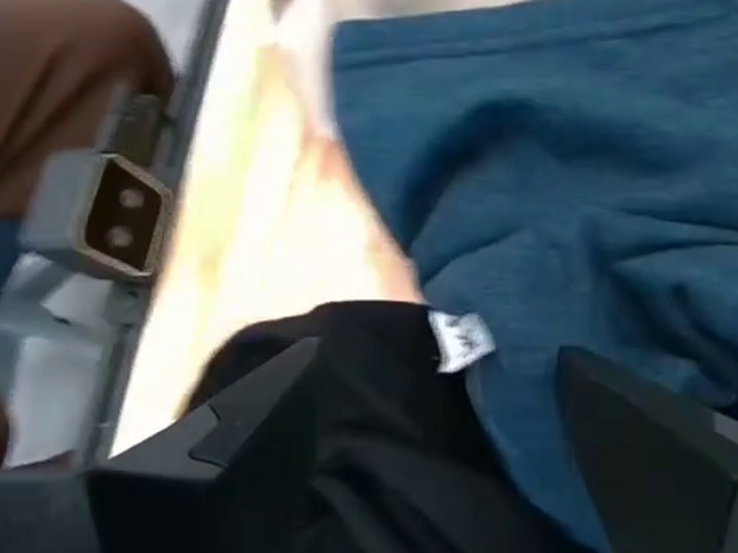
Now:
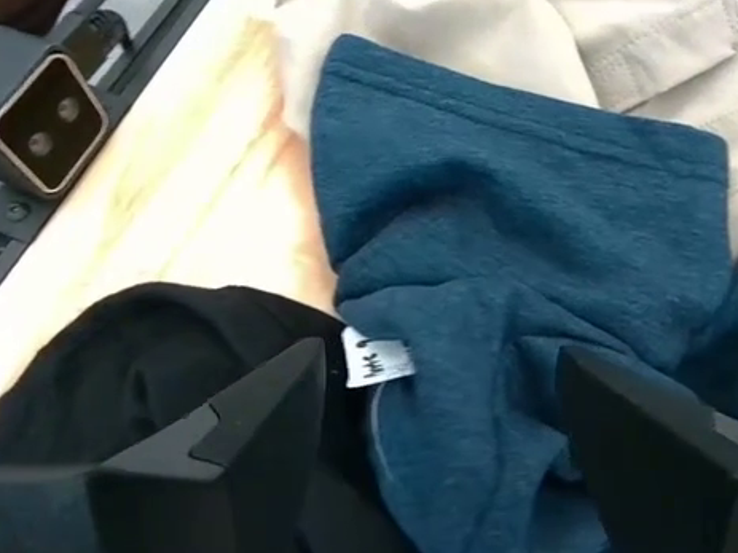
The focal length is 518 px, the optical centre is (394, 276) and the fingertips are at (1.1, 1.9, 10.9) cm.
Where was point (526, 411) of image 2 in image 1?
[643, 343]
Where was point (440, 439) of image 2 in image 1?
[537, 407]
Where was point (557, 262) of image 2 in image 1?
[631, 168]
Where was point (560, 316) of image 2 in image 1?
[650, 228]
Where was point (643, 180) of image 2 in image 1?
[713, 36]
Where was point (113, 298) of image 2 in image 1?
[220, 351]
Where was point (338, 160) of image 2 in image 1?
[371, 150]
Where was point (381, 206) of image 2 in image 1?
[428, 179]
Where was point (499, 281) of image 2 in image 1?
[571, 213]
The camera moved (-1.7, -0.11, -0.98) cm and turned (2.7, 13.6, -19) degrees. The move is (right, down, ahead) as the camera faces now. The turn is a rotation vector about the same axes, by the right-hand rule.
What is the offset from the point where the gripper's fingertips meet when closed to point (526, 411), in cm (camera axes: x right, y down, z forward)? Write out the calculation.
Match in image 1: (643, 343)
Lens distortion: small
Without the rotation = (643, 343) rotated by (-2.7, -13.6, 19) degrees = (473, 415)
Disparity in x = 473 - 526 = -53 px
Pixels from centre = 473 - 394 = 79 px
Depth = (focal length * move right - pixels from centre * move ahead) / disparity = (518 * (-1.7) - 79 * (-0.98)) / (-53) = (-880.6 - (-77.42)) / (-53) = -803.18 / (-53) = 15.2 cm
Right of the camera = (x - centre x) * depth / focal length = (526 - 394) * 15.2 / 518 = 3.9 cm
Down from the camera = (y - centre y) * depth / focal length = (411 - 276) * 15.2 / 518 = 4.0 cm
From the fingertips = (right, down, depth) - fingertips = (3.9, 4.0, 15.2) - (1.1, 1.9, 10.9) = (2.8, 2.1, 4.3) cm
Between the fingers? no
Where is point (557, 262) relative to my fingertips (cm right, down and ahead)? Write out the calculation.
Match in image 1: (631, 168)
Lens distortion: small
Without the rotation = (631, 168) rotated by (-2.7, -13.6, 19) degrees = (512, 257)
Disparity in x = 512 - 557 = -45 px
Pixels from centre = 512 - 394 = 118 px
Depth = (focal length * move right - pixels from centre * move ahead) / disparity = (518 * (-1.7) - 118 * (-0.98)) / (-45) = (-880.6 - (-115.64)) / (-45) = -764.96 / (-45) = 17.0 cm
Right of the camera = (x - centre x) * depth / focal length = (557 - 394) * 17.0 / 518 = 5.3 cm
Down from the camera = (y - centre y) * depth / focal length = (262 - 276) * 17.0 / 518 = -0.5 cm
From the fingertips = (right, down, depth) - fingertips = (5.3, -0.5, 17.0) - (1.1, 1.9, 10.9) = (4.2, -2.4, 6.1) cm
Between the fingers? no
